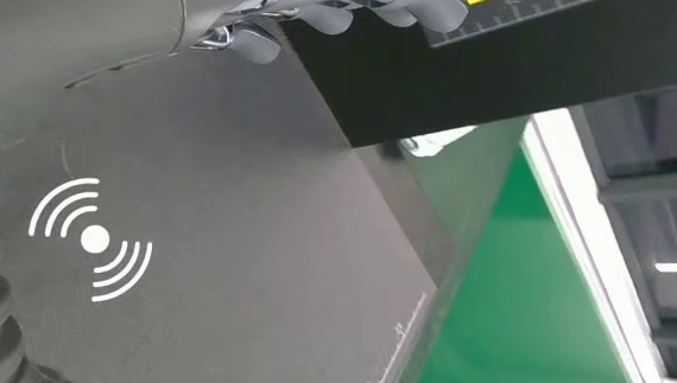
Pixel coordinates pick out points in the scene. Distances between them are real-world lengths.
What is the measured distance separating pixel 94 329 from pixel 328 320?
0.149 meters

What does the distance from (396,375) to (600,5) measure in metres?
0.282

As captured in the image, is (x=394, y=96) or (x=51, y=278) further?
(x=394, y=96)

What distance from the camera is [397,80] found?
0.294m

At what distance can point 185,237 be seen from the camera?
25.6 centimetres

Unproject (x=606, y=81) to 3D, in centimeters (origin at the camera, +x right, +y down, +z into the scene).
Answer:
(12.4, -5.1, 23.4)

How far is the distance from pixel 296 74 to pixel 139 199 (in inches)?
5.14

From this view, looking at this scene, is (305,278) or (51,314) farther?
(305,278)

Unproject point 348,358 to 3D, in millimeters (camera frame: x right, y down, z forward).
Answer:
(7, 109, 345)

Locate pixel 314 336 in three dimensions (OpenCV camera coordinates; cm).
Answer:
(-1.5, 8.8, 32.1)

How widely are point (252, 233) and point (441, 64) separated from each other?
138mm

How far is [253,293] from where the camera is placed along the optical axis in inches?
11.28

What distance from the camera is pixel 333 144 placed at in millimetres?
342

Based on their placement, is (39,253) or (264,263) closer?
(39,253)

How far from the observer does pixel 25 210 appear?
20.2cm

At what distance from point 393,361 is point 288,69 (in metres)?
0.223

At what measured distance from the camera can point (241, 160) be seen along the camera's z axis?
285mm

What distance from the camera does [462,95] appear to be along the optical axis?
27.8cm

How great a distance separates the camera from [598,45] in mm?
225

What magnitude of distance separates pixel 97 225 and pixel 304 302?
0.443ft

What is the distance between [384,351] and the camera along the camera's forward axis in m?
0.374
